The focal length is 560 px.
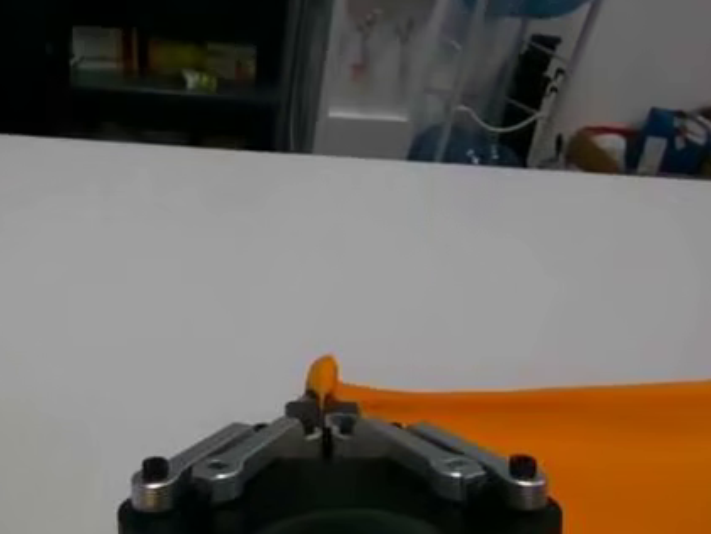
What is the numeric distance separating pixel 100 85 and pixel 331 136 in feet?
2.12

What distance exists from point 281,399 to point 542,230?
26.5 cm

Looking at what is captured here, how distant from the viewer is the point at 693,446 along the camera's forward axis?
0.936 feet

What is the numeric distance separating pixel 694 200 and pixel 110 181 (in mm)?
503

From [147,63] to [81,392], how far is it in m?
1.56

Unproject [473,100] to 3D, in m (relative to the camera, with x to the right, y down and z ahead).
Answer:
(0.410, -0.586, 2.021)

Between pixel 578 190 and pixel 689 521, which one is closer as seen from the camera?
pixel 689 521

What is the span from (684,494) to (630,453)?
26 millimetres

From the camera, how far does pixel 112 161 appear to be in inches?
15.64

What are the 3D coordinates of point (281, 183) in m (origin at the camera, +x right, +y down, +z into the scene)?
(-0.057, -0.063, 0.416)

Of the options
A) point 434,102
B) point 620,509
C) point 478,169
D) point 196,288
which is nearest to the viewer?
point 620,509

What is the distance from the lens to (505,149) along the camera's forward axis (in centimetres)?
183.0

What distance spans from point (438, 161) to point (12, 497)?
1.61 meters

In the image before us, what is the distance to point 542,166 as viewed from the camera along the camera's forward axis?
2.06m

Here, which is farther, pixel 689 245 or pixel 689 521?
pixel 689 245

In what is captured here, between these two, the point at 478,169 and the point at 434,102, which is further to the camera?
the point at 434,102

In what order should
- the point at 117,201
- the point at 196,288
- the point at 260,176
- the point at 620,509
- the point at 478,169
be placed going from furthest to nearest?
the point at 478,169 > the point at 260,176 > the point at 117,201 > the point at 196,288 > the point at 620,509

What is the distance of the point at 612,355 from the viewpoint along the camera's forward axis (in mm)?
321

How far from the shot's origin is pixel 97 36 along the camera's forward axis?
4.821 ft

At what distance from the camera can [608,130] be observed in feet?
7.28

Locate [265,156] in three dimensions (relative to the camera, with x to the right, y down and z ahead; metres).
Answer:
(-0.074, -0.090, 0.449)

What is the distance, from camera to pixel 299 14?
4.898ft

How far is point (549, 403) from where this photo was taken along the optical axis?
11.16 inches
